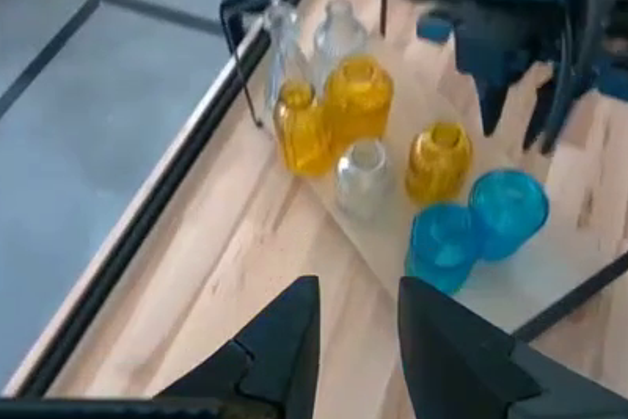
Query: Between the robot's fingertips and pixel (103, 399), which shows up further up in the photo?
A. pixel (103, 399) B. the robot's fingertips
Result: B. the robot's fingertips
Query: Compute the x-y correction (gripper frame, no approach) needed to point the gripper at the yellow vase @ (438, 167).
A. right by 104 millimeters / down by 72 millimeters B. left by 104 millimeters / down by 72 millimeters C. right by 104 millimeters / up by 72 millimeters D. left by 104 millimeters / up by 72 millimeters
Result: A. right by 104 millimeters / down by 72 millimeters
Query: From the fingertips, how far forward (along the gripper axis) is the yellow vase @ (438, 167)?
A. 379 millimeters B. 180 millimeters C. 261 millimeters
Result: A. 379 millimeters
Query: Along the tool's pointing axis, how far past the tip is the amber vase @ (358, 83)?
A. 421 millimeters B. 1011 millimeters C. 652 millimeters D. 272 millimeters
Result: A. 421 millimeters
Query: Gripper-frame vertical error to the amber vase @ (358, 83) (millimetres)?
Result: up by 2 millimeters
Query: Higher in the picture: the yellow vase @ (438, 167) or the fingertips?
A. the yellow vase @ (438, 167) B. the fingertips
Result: A. the yellow vase @ (438, 167)
